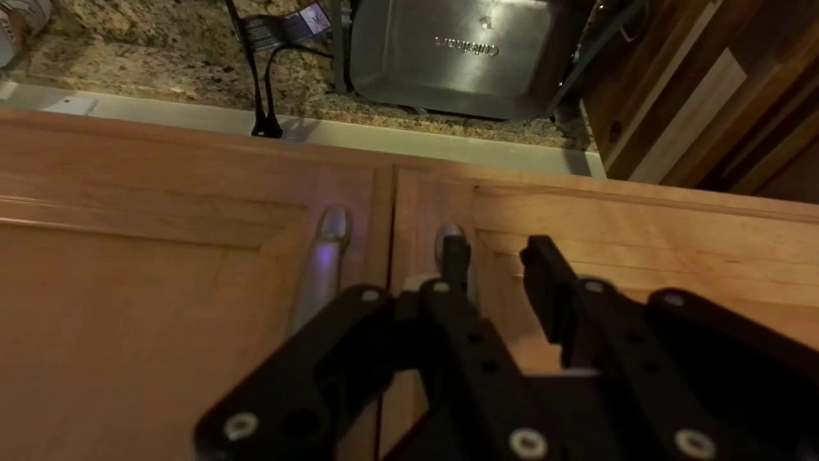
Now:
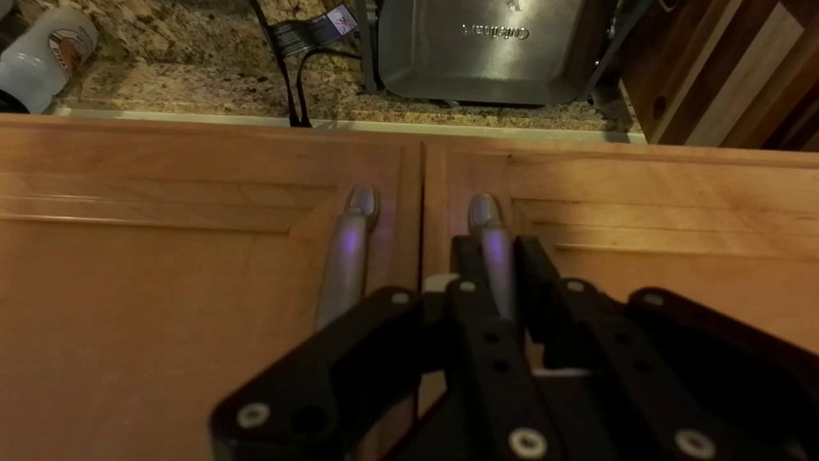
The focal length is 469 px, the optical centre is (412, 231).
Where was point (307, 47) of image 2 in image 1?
[278, 43]
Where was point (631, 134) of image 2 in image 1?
[588, 153]
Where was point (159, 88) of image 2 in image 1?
[116, 69]
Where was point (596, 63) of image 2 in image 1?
[560, 84]
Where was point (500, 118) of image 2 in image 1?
[466, 128]
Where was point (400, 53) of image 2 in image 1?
[372, 58]
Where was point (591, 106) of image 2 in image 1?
[552, 123]
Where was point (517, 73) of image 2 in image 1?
[485, 88]
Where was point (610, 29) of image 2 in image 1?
[575, 54]
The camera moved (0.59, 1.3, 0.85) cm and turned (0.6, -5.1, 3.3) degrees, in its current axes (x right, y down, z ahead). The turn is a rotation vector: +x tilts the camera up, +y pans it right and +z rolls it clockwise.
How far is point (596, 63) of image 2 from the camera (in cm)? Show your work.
In image 1: (560, 84)
Lens distortion: small
With the camera's turn undone = (560, 84) rotated by (-0.6, 5.1, -3.3) degrees = (598, 75)
Parallax in y = 75 - 63 = 12 px
Pixels from centre = 75 - 231 = -156 px
Depth = (focal length * move down - pixels from centre * move ahead) / parallax = (469 * 1.3 - (-156) * 0.85) / 12 = (609.7 - (-132.6)) / 12 = 742.3 / 12 = 61.9 cm
